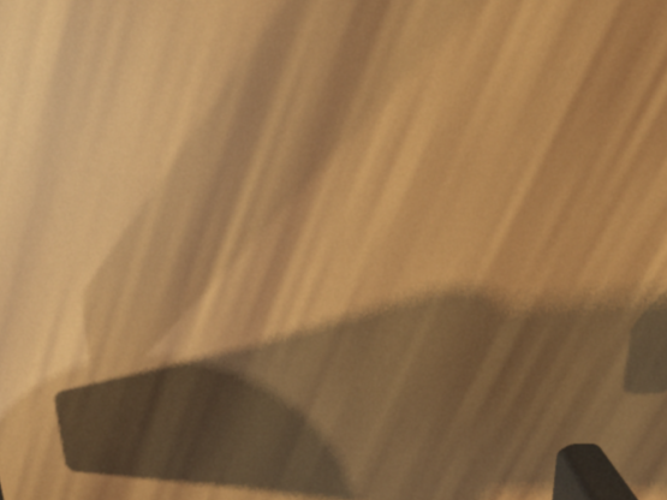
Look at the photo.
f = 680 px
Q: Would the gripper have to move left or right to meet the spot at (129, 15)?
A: left
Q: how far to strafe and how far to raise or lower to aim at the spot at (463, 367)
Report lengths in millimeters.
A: 26 mm right; 12 mm up
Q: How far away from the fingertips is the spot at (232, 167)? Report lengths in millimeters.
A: approx. 43 mm
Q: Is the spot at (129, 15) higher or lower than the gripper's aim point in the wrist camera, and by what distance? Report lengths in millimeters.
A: 60 mm up
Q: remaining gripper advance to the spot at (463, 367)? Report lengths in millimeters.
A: approx. 10 mm
